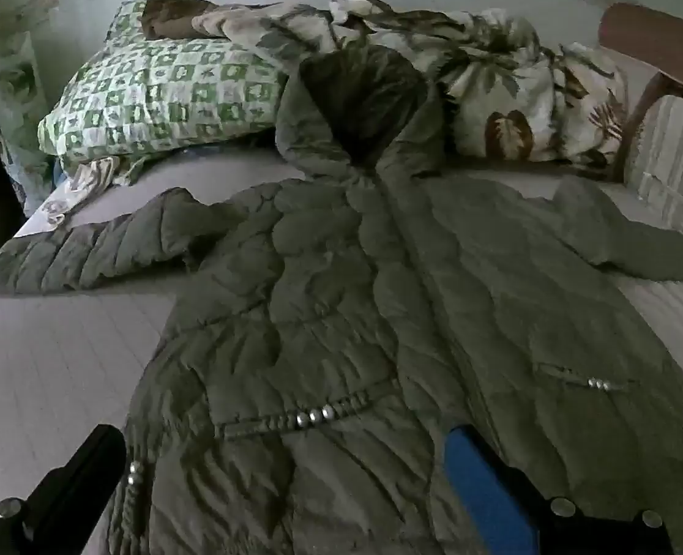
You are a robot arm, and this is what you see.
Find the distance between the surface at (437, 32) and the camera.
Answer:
Depth: 670 mm.
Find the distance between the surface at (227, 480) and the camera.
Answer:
Depth: 197 mm.
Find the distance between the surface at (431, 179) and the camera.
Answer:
Depth: 561 mm.
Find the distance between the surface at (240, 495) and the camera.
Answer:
Depth: 190 mm.
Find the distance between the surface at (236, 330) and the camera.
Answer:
Depth: 302 mm.
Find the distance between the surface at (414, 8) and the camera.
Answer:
Depth: 741 mm.
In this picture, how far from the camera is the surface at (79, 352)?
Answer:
It's about 309 mm away.
